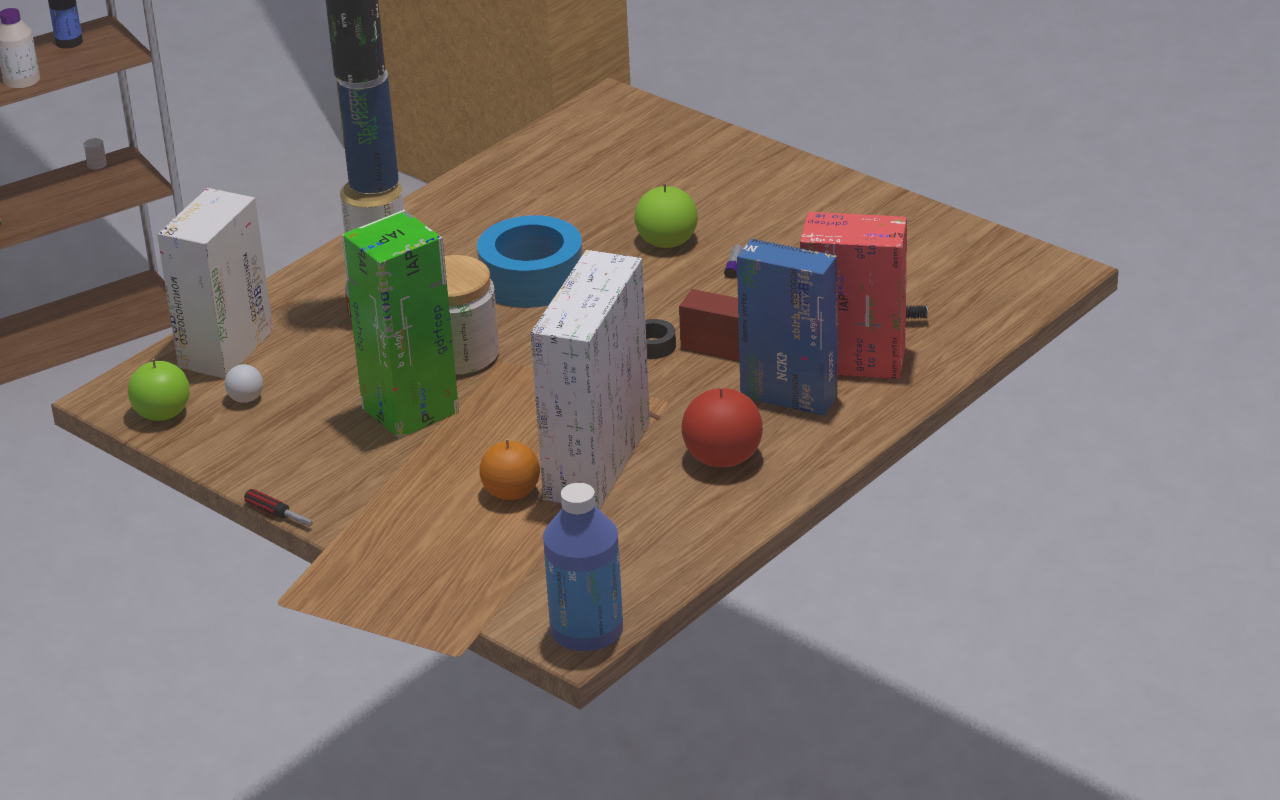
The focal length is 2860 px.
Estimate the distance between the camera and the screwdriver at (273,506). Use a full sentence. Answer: Seen from the camera, the screwdriver at (273,506) lies at a depth of 2.81 meters.
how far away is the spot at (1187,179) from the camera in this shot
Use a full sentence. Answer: Judging by eye, the spot at (1187,179) is 4.93 meters from the camera.
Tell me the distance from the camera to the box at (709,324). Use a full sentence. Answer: From the lens, the box at (709,324) is about 2.99 meters away.
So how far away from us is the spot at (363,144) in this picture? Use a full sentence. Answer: The distance from the camera to the spot at (363,144) is 2.97 meters.
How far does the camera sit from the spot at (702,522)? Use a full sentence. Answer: The camera sees the spot at (702,522) at a depth of 2.78 meters.
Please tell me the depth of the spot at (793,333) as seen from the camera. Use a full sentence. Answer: The spot at (793,333) lies at roughly 2.87 meters from the camera.
